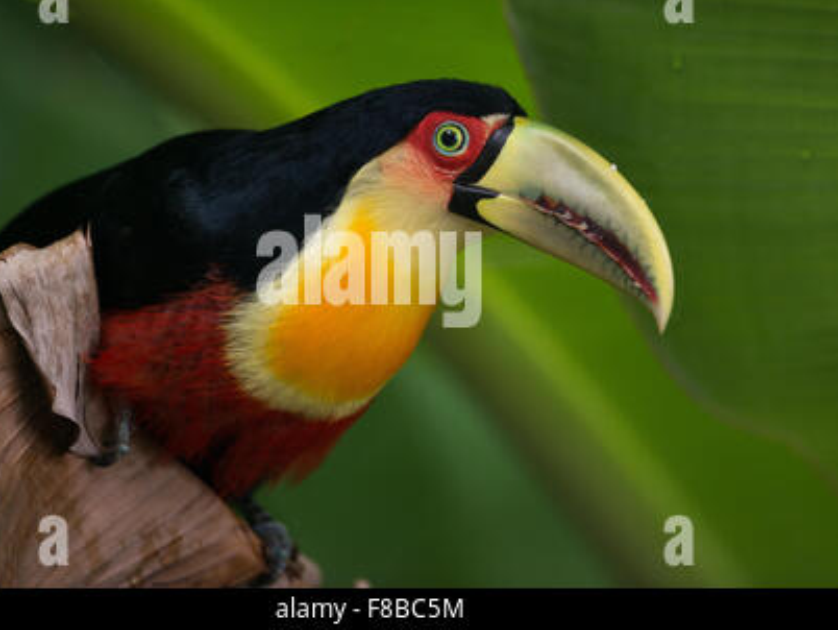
Q1. How far is point (174, 270) located from the toucan located at (357, 186), in centimeters?
A1. 7.8

Q2. Depth of point (174, 270) from the viewer, in centimeters?
A2. 65.1

Q3. In terms of distance to the camera, which is greater: the toucan or point (61, 138)?
A3. point (61, 138)

Q4. What's the depth of point (111, 213) in this frame, in centimeters?
A4. 67.0

Q5. What's the distance from my viewpoint to point (355, 313), in centimeters?
A5. 63.9

Q6. How much is the distance from point (355, 313) to point (61, 138), in centimeters?
A6. 23.1

